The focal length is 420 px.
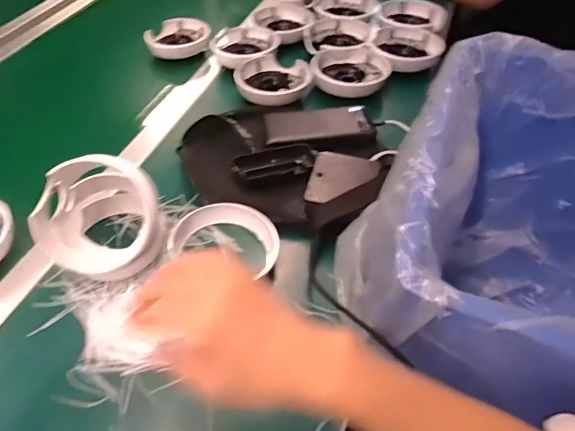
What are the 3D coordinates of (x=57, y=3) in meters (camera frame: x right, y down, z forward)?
(-0.628, -0.582, 1.053)

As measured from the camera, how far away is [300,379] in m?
0.239

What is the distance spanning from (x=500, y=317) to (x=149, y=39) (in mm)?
715

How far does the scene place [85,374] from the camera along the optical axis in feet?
1.238

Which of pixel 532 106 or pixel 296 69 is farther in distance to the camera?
pixel 296 69

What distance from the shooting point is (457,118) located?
18.25 inches

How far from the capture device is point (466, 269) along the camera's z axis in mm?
618

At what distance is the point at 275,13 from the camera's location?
33.08 inches

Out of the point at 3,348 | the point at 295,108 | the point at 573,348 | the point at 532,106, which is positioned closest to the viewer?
the point at 573,348

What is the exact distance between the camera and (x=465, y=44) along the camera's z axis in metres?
0.578

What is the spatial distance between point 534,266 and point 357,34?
480 millimetres

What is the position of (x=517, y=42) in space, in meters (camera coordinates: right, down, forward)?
(0.277, -0.214, 0.568)

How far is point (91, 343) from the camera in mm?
398

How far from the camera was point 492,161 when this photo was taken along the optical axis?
67.6 cm

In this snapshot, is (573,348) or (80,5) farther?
(80,5)

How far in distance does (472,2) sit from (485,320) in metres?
0.850

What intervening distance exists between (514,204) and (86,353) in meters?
0.622

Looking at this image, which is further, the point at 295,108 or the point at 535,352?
the point at 295,108

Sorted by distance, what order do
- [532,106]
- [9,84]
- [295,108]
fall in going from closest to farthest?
[532,106] < [295,108] < [9,84]

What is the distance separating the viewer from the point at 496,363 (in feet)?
1.110

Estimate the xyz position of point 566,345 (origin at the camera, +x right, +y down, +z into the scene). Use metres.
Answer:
(0.179, 0.085, 0.314)

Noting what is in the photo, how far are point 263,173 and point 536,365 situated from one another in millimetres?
343

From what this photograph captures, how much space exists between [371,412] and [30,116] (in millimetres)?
1211
